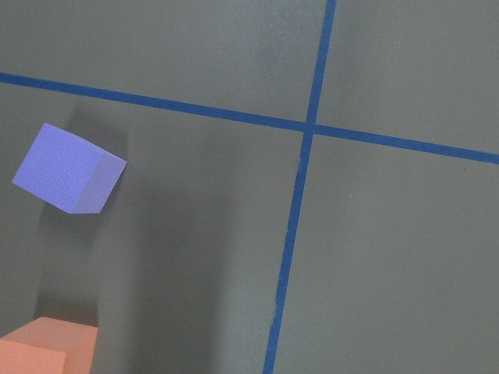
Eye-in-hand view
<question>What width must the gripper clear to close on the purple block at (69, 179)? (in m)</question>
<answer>Approx. 0.082 m</answer>
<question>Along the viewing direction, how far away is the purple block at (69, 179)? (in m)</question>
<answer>Approx. 0.317 m</answer>
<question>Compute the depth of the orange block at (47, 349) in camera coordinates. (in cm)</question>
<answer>Approx. 30.8 cm</answer>
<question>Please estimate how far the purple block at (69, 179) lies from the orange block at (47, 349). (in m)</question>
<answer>Approx. 0.147 m</answer>
